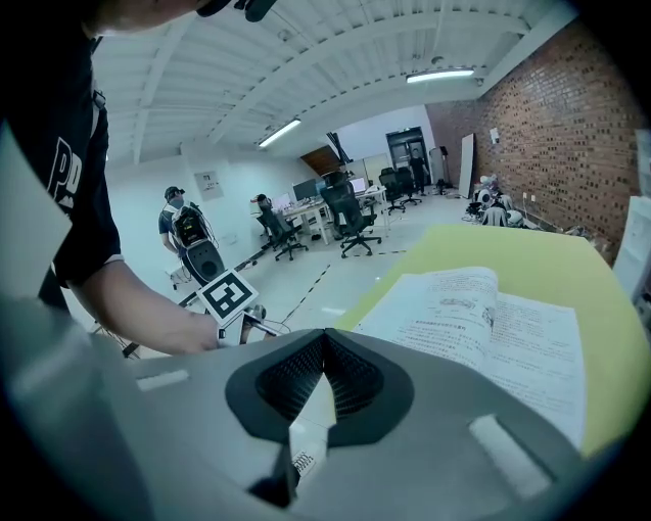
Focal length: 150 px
Give the depth of the point at <336, 194> relative to the camera. Report lengths in m. A rough figure will do.
=> 1.8 m.
How far is the point at <375, 298> from me, looking through this camera in m? A rough figure will do.
=> Approximately 0.3 m.
please estimate depth for the point at <260, 212>
Report lengths in m. A rough figure will do.
=> Roughly 2.4 m from the viewpoint.
Q: distance between the point at <375, 298> and the point at <258, 243> in m? A rough figure will do.
=> Straight line: 3.8 m.
